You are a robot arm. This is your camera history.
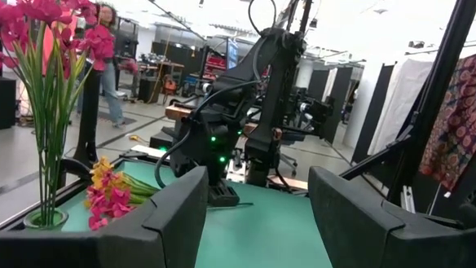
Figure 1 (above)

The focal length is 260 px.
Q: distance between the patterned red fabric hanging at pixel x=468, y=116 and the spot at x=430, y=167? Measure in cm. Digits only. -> 54.1
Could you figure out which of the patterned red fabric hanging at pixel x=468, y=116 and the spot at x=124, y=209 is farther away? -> patterned red fabric hanging at pixel x=468, y=116
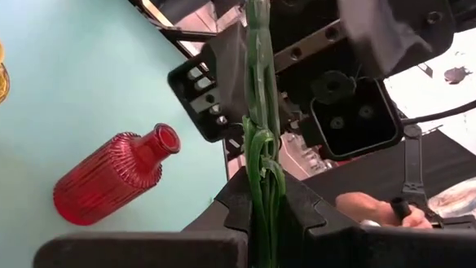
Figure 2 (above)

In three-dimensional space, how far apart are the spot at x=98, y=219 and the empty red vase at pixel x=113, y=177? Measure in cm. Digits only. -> 6.1
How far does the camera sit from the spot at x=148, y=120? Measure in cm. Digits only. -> 42.8
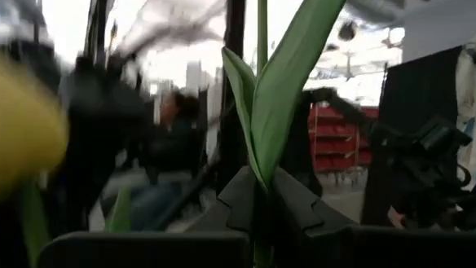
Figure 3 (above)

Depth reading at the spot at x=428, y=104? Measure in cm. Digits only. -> 187.5
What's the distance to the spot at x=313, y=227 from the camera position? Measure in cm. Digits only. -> 6.0
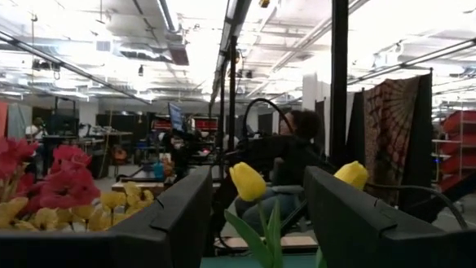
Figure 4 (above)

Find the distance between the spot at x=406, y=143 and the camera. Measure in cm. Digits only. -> 247.8
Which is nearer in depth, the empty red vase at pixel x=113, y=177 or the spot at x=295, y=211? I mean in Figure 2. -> spot at x=295, y=211
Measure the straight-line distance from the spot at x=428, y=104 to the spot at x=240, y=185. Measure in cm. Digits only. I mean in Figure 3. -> 226.2
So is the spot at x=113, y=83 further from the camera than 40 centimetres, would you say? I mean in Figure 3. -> No
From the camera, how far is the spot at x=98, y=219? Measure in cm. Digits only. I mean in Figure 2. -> 25.4
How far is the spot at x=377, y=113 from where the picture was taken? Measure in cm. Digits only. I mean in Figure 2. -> 17.4
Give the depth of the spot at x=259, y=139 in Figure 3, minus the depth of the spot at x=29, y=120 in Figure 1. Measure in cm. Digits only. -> -311.6
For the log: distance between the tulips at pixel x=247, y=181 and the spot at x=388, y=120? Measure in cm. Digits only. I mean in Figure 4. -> 295.7
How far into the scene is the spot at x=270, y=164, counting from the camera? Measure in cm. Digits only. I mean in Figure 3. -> 9.3
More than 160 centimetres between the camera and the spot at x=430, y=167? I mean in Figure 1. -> Yes
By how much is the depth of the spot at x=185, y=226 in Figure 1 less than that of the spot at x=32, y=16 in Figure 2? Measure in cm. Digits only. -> 26.3
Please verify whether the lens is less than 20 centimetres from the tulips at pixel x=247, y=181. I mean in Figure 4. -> No
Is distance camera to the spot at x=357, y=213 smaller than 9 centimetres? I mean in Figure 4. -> Yes
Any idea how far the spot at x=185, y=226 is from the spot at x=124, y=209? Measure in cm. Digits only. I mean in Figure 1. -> 44.8
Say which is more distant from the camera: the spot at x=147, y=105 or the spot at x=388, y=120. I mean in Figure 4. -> spot at x=147, y=105
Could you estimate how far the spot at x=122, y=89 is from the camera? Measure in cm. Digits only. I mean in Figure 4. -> 548.1
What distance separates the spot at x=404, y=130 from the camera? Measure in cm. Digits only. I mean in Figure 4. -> 252.4
